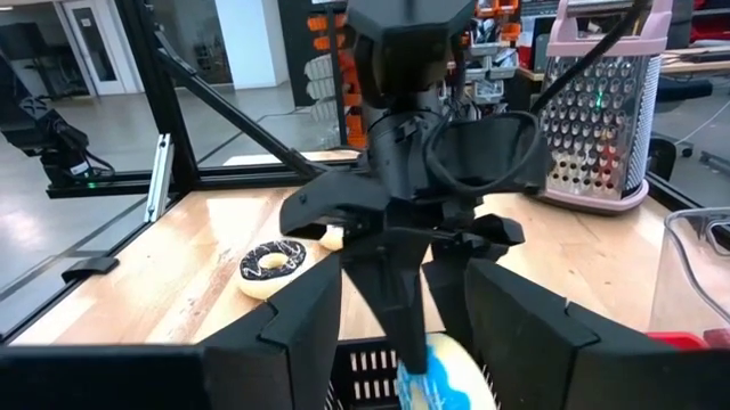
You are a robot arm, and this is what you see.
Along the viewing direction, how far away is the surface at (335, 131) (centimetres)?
280.8 cm
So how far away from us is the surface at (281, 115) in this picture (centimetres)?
408.3 cm
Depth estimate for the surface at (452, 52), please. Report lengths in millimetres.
205 mm
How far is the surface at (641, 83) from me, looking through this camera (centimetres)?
40.1 cm
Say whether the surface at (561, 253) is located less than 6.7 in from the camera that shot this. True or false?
false
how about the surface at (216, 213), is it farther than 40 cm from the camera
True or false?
true
